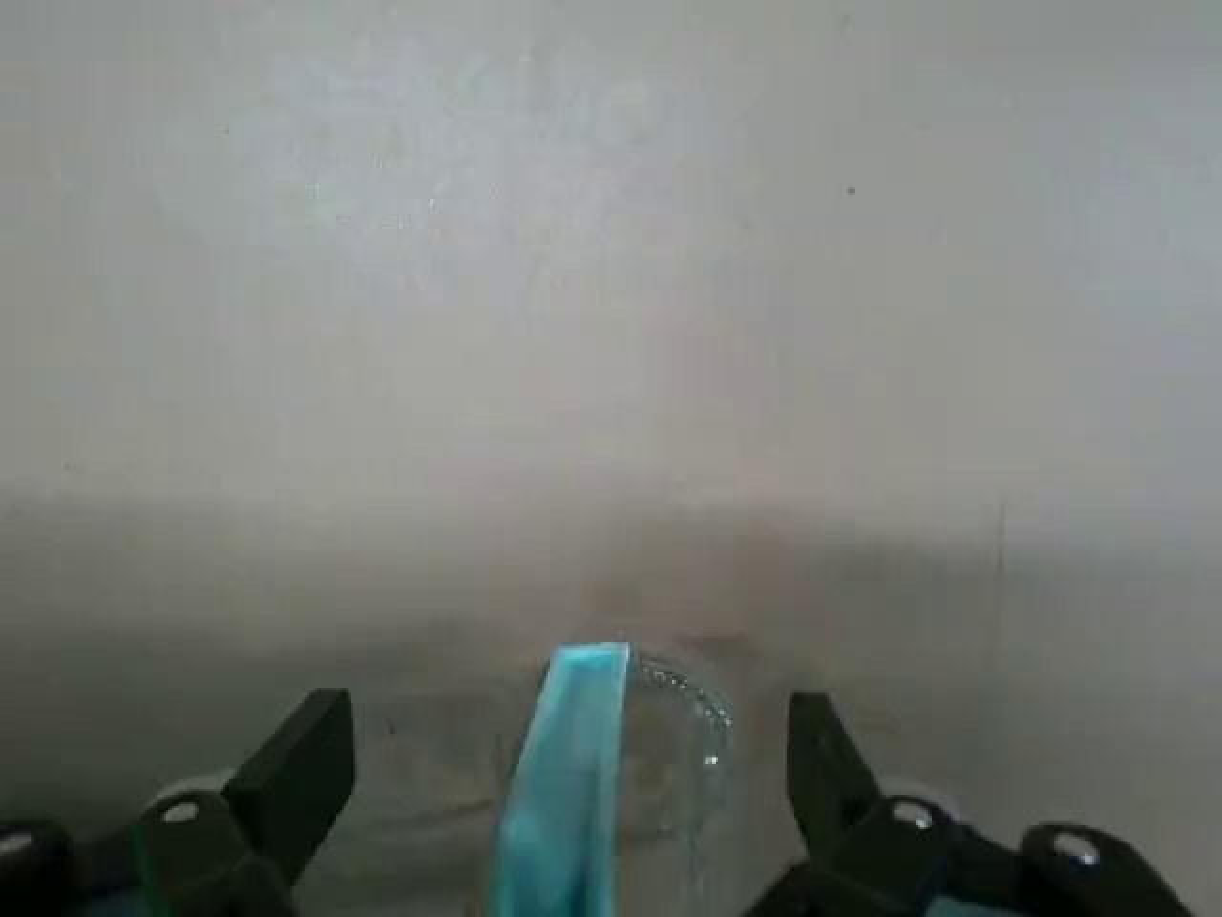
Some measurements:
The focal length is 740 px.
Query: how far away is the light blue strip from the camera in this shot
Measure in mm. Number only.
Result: 179
